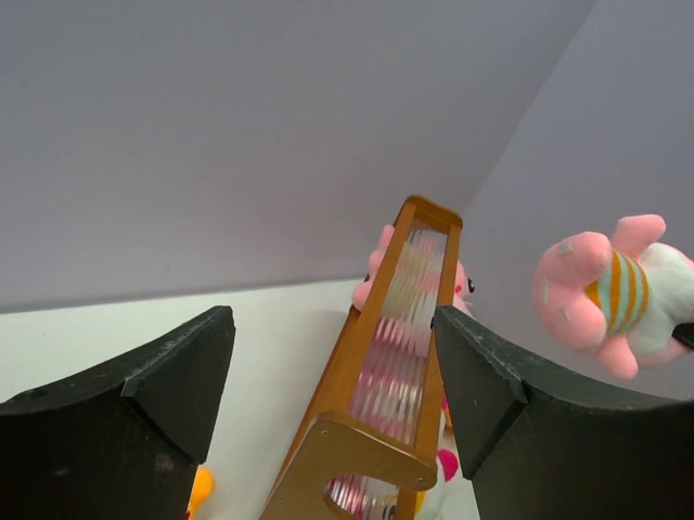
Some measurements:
[request] How big is the depth gap between point (526, 112) and point (285, 191)?
[reply] About 169 millimeters.
[request] How big is the depth gap between point (293, 398) and point (409, 398)?
[reply] About 281 millimeters.
[request] How big is the depth gap between point (479, 263) and point (197, 55)?
[reply] About 496 millimeters.
[request] Point (293, 398) is how far from point (285, 191)?
[reply] About 348 millimeters.
[request] Give the depth of point (235, 48) relative to the camera.
[reply] About 538 millimeters.
